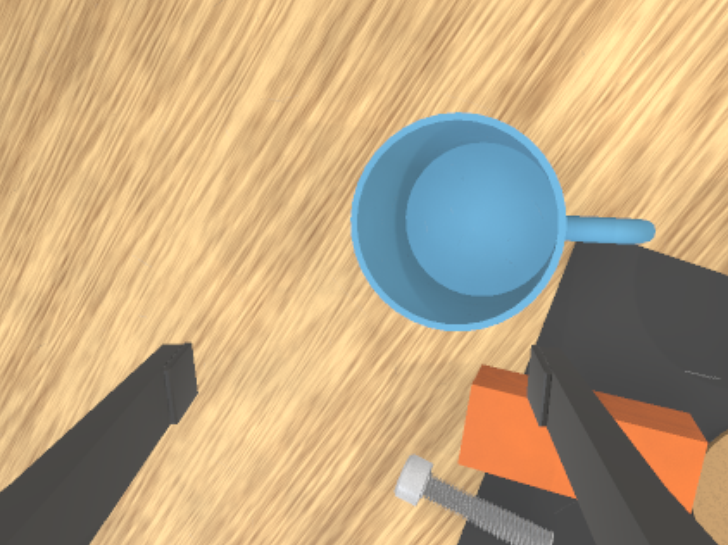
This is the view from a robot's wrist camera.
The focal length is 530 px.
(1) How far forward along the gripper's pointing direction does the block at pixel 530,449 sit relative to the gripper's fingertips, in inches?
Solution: I'd say 3.5 inches.
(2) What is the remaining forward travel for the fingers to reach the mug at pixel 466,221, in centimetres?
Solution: Around 15.4 centimetres forward.
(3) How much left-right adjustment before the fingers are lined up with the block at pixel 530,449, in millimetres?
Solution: Maybe 74 millimetres right.
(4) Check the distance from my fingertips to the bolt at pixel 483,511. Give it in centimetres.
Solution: I'd put it at 18.8 centimetres.
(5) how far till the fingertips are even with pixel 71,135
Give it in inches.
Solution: Pixel 71,135: 9.8 inches.
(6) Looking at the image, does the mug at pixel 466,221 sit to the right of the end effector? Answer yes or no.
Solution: yes
